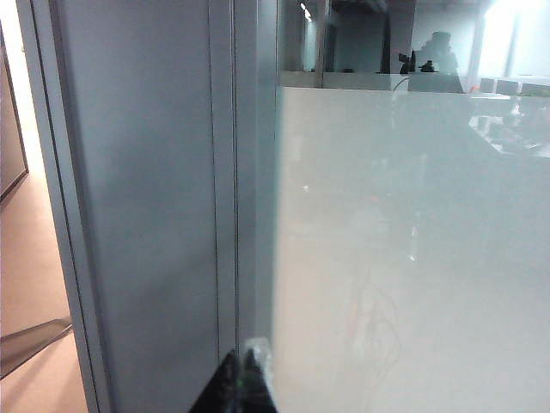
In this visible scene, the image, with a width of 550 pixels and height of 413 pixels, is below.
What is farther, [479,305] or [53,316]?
[53,316]

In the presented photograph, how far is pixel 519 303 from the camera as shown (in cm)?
41.4

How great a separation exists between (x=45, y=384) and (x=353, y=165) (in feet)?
5.549

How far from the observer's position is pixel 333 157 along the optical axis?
448 millimetres

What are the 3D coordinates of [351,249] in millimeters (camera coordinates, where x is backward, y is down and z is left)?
(-468, 52, -85)

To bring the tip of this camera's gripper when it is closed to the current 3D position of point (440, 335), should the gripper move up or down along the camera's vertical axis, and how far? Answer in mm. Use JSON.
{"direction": "down", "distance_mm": 113}

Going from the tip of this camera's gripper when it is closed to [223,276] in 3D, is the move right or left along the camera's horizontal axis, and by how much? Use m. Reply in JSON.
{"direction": "left", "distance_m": 0.062}

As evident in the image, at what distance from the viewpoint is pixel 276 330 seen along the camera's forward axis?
53.8 centimetres

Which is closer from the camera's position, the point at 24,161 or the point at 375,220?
the point at 375,220

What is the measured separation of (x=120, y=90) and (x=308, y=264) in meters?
0.309

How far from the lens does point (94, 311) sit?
589mm

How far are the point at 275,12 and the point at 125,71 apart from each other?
188 millimetres

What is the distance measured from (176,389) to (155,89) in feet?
1.438

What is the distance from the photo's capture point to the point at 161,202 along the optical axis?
49.9 cm

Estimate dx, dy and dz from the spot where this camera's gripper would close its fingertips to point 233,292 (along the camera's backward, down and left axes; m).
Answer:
(-0.401, 0.073, 0.050)

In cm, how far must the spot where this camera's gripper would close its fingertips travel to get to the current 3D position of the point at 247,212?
36.1

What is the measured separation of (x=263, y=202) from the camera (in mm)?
459

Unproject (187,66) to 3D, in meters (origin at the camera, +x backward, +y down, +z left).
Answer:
(-0.431, -0.152, 0.101)

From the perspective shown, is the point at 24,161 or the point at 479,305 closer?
the point at 479,305

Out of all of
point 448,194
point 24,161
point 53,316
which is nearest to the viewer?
point 448,194

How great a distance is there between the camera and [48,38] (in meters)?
0.463

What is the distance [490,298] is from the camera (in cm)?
42.4

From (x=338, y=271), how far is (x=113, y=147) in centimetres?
32.1

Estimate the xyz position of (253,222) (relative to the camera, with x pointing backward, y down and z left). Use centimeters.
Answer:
(-45.5, 2.0, 3.0)

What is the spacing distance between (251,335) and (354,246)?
0.590ft

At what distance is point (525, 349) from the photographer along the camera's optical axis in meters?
0.424

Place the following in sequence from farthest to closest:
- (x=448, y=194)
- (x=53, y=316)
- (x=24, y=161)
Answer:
(x=24, y=161)
(x=53, y=316)
(x=448, y=194)
